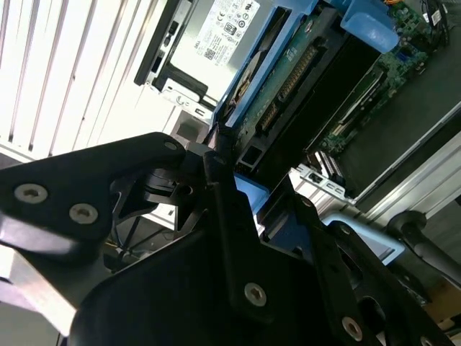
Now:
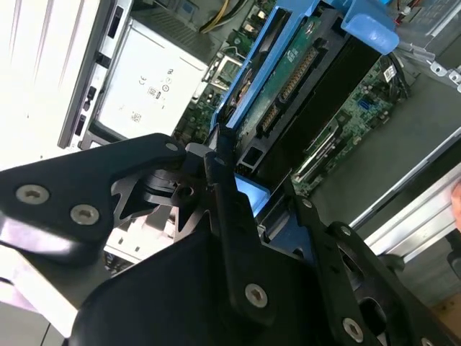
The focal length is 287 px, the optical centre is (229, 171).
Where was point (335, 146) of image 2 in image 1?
[372, 99]
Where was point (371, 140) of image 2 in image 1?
[405, 93]
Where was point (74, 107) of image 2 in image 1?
[156, 40]
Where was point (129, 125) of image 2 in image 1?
[202, 60]
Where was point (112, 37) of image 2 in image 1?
out of view
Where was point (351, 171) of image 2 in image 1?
[388, 120]
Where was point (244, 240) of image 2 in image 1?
on the gripper
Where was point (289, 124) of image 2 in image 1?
moved
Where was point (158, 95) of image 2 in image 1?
[234, 29]
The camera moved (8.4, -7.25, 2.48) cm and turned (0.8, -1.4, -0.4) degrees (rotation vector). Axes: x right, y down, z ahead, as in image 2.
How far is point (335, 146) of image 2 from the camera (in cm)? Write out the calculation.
In image 1: (372, 99)
Lens distortion: small
Without the rotation = (372, 99) rotated by (-0.8, 1.4, 0.4) degrees = (381, 103)
Parallax in x = 381 - 335 = 46 px
Pixels from centre = 381 - 229 = 152 px
Depth = (focal length · move right - pixels from centre · move ahead) / parallax = (287 · 8.4 - 152 · 2.48) / 46 = (2410.8 - 376.96) / 46 = 2033.84 / 46 = 44.2 cm
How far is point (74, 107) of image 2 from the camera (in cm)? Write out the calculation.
In image 1: (156, 40)
Lens distortion: small
Without the rotation = (156, 40) rotated by (-0.8, 1.4, 0.4) degrees = (165, 45)
Parallax in x = 165 - 74 = 91 px
Pixels from centre = 165 - 229 = -64 px
Depth = (focal length · move right - pixels from centre · move ahead) / parallax = (287 · 8.4 - (-64) · 2.48) / 91 = (2410.8 - (-158.72)) / 91 = 2569.52 / 91 = 28.2 cm
